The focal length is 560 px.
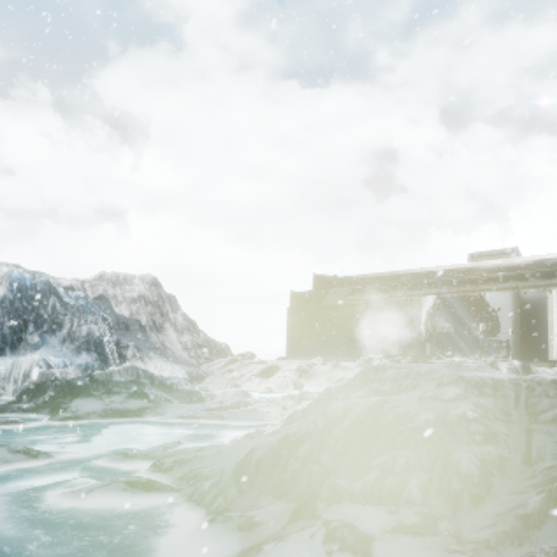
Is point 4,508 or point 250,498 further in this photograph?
point 4,508

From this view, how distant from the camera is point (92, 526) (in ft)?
18.4

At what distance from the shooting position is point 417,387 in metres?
6.71

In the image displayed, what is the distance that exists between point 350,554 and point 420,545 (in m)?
0.52

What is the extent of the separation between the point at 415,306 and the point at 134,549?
825 inches

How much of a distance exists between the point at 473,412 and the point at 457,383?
2.06 ft

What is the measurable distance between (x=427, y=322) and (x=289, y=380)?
6948 mm

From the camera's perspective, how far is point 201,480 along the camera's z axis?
6.23 metres

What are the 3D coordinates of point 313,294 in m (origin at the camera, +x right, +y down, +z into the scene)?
(1.98, 1.12, 30.59)

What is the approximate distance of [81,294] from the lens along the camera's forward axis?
93.6ft

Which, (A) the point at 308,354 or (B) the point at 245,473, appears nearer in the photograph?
(B) the point at 245,473

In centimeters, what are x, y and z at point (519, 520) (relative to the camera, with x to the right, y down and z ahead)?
(174, 176, 377)

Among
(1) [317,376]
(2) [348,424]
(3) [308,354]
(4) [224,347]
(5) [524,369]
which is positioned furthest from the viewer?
(4) [224,347]

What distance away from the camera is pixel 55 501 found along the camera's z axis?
617cm

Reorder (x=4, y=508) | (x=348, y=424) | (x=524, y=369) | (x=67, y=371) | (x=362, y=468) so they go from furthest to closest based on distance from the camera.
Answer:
(x=524, y=369) → (x=67, y=371) → (x=4, y=508) → (x=348, y=424) → (x=362, y=468)

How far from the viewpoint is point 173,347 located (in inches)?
1121

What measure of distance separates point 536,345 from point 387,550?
19.4 metres

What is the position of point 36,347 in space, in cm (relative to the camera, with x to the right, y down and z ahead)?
(-982, 301, 2327)

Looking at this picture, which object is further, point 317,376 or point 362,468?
point 317,376

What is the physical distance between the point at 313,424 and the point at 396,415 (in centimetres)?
94

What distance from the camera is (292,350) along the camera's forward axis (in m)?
30.0

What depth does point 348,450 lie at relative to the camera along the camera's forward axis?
546 cm

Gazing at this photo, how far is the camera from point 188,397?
53.2 ft
